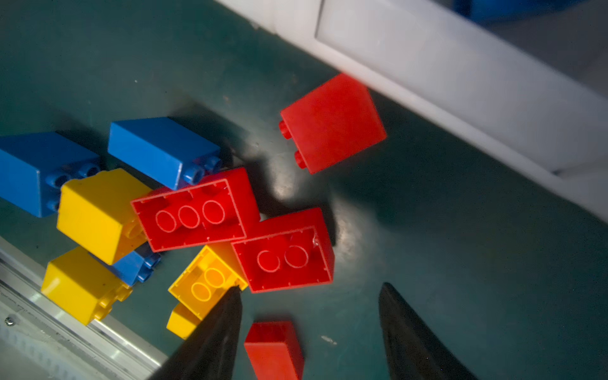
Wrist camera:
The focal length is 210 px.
Which is farther from the robot gripper's fingertips: the yellow brick at <98, 219>, or the blue lego at <161, 148>?
yellow brick
Down or up in the picture: which way must the red lego at <332, 123> go to end up at the yellow brick at <98, 219>?
down
right or left: gripper position relative to the red lego at <332, 123> in the photo?
left
Assess: does a 20 millimeters forward motion of the gripper take the fingertips past the red lego at <332, 123>?
No.
